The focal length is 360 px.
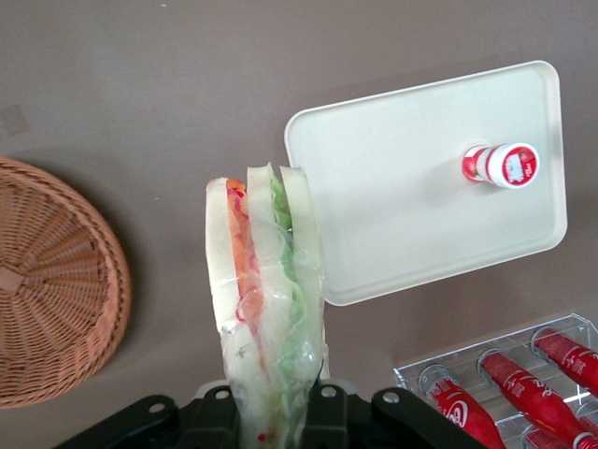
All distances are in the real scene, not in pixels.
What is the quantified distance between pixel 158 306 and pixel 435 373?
0.410 meters

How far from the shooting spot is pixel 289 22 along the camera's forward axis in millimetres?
433

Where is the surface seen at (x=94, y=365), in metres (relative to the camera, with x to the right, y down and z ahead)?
(-0.245, 0.160, 0.426)

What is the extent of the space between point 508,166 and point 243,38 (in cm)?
34.7

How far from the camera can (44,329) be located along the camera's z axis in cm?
45.0

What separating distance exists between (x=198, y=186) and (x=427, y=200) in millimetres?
305

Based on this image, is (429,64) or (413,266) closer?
(429,64)

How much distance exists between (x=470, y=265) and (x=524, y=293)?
109 mm

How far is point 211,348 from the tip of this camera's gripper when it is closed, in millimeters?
371

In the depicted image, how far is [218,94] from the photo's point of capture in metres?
0.438

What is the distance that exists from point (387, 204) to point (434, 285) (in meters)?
0.144

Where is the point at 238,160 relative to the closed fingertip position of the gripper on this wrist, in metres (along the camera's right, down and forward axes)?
(-0.067, -0.140, 0.293)

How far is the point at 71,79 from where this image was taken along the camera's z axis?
41.5cm

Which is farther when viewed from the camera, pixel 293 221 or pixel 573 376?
pixel 573 376

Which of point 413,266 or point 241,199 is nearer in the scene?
point 241,199

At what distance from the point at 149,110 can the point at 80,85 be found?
79 millimetres

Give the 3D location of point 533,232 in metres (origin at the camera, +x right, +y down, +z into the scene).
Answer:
(0.341, 0.004, 0.528)

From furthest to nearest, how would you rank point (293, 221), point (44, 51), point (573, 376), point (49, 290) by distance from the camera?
point (573, 376) → point (49, 290) → point (44, 51) → point (293, 221)

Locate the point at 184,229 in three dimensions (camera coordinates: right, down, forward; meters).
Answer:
(-0.150, 0.000, 0.463)

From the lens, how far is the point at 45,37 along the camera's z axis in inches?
15.88

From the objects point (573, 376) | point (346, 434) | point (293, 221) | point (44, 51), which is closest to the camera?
point (346, 434)

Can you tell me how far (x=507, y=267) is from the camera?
0.535 metres

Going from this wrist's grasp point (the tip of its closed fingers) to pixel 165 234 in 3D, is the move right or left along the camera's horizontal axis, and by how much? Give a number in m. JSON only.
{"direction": "left", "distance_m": 0.161}

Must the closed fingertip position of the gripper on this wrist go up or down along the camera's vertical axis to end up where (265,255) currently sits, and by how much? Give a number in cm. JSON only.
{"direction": "up", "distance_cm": 4.2}

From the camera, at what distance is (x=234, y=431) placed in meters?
0.096

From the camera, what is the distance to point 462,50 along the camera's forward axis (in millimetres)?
465

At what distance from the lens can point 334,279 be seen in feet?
1.639
